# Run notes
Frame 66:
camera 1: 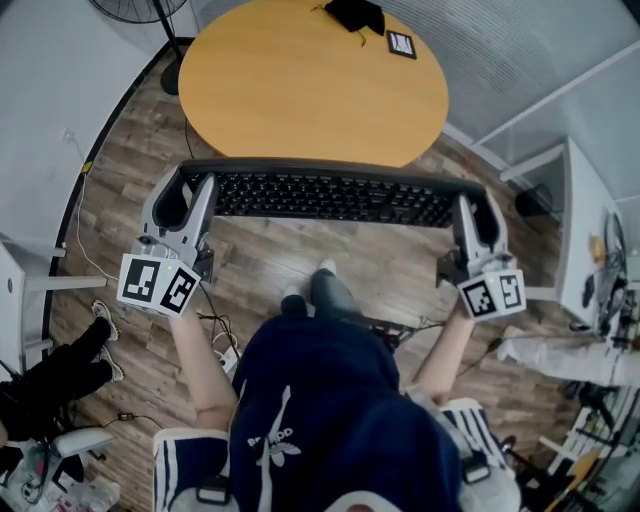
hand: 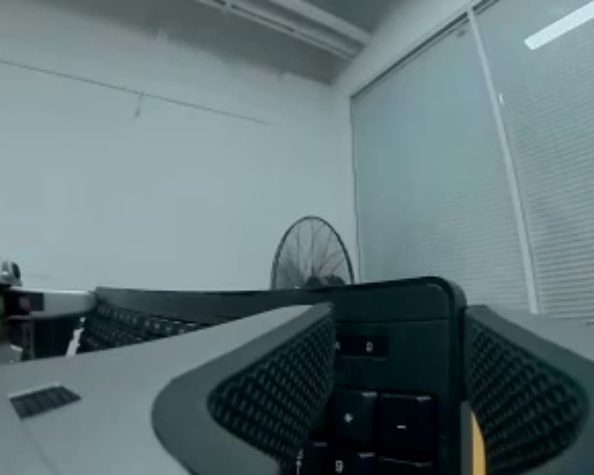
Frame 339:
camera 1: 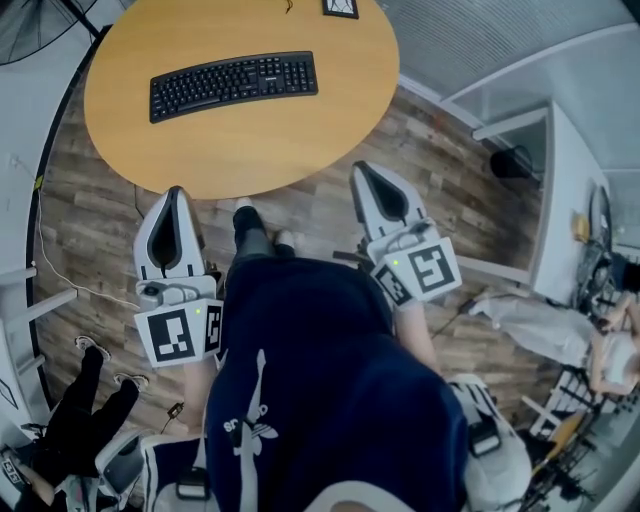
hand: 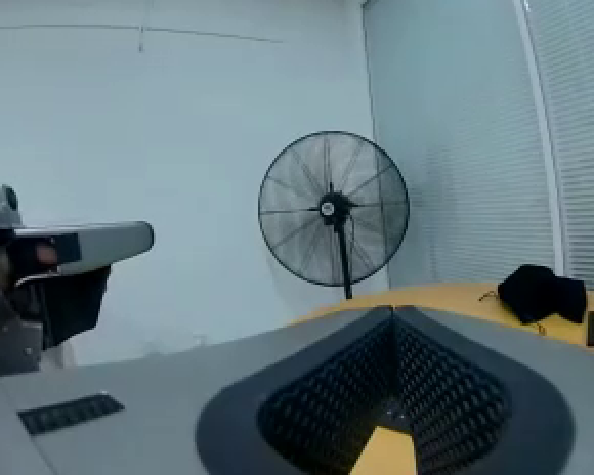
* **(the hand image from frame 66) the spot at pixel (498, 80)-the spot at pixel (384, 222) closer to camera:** the spot at pixel (498, 80)
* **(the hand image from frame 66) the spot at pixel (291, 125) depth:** 1.5 metres
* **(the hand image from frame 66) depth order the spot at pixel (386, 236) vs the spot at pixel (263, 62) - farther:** the spot at pixel (263, 62)
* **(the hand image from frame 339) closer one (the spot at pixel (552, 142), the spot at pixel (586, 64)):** the spot at pixel (586, 64)
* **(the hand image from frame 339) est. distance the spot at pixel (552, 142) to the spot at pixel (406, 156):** 0.8 metres
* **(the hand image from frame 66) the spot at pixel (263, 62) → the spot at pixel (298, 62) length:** 0.2 metres
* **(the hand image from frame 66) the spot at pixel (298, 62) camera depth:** 1.5 metres
